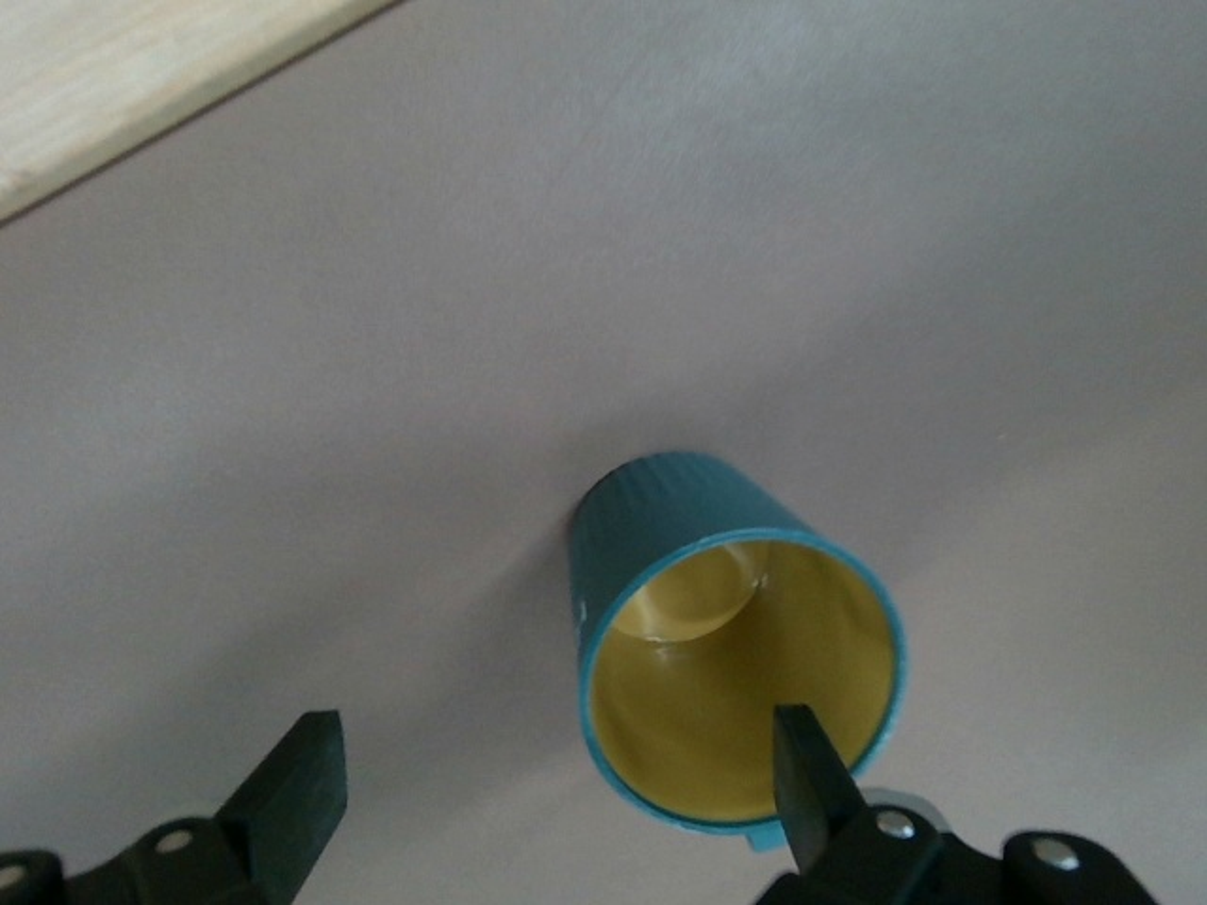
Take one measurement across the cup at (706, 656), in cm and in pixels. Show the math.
True size ≈ 8.1 cm
Opposite edges: (612, 785), (804, 524)
Size in the image = √((804 − 612)² + (785 − 524)²) = 324 px
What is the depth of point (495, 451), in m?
0.248
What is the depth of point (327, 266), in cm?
23.0
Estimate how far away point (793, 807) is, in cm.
13.4
